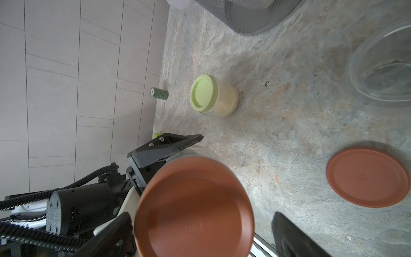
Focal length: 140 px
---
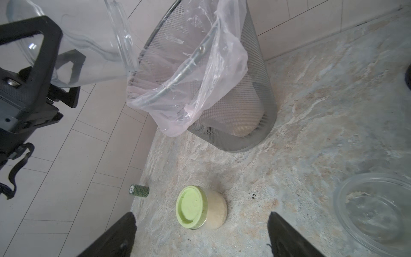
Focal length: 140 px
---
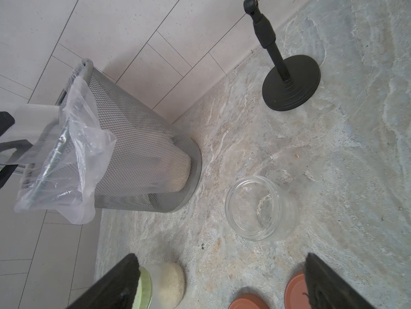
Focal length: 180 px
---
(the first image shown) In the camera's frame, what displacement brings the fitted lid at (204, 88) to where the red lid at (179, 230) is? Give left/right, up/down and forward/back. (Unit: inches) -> left 1.0; down 6.4; back 9.5
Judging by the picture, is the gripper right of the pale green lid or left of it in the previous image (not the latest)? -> right
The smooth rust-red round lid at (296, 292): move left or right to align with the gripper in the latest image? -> left
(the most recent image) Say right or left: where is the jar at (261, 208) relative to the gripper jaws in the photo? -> right
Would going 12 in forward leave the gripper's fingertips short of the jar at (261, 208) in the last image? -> No
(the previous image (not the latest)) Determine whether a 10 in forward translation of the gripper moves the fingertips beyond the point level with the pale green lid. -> Yes
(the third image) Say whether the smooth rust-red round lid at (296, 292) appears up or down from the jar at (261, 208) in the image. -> down
